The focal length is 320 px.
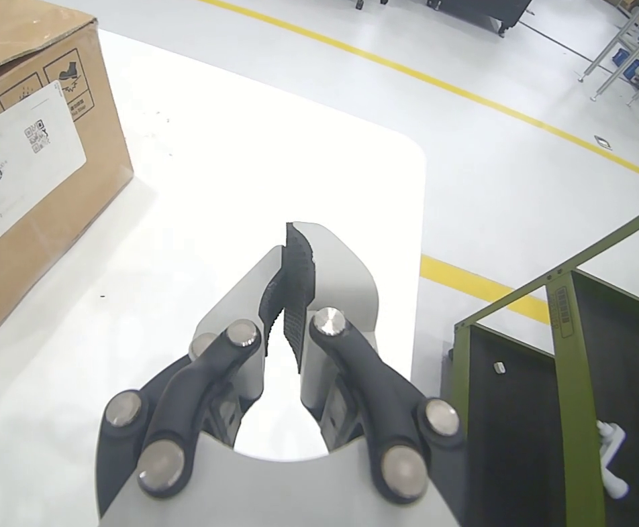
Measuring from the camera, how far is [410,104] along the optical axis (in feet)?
5.943

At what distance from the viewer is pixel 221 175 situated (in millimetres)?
377

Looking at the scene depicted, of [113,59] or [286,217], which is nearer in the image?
[286,217]

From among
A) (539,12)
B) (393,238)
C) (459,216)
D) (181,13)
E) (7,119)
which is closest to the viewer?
(7,119)

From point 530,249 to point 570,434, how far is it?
43.77 inches

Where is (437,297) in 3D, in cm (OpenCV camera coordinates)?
(41.0, 12.2, 118.5)

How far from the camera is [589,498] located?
0.468m

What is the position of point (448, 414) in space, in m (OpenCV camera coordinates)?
(0.028, 0.033, 0.073)

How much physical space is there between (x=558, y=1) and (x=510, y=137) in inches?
165.83

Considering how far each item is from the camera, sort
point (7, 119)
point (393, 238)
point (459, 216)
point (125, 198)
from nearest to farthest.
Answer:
point (7, 119) → point (125, 198) → point (393, 238) → point (459, 216)

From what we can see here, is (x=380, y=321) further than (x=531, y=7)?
No

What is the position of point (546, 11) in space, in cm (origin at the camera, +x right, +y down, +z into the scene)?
(273.0, -300.8, 369.7)

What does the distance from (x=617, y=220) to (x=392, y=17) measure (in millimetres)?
2082

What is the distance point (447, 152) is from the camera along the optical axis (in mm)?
1662

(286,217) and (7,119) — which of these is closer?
(7,119)

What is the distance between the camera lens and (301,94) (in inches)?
62.55

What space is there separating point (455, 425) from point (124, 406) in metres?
0.072

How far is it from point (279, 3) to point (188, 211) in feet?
8.047

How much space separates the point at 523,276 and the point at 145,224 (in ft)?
4.782

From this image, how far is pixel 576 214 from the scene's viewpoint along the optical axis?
170.9cm

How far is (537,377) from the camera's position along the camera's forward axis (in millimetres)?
956

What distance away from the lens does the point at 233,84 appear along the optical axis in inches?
18.51

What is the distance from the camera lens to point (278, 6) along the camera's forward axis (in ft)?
6.716
